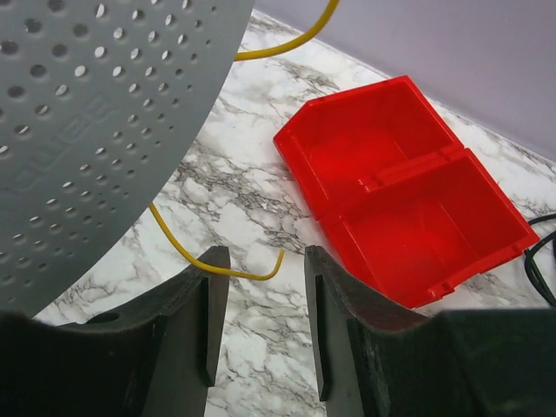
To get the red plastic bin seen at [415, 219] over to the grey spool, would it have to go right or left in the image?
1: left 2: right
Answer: 1
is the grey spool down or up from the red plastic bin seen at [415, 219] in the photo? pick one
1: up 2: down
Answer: 1
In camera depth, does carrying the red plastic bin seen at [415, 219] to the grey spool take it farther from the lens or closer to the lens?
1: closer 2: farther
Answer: 1
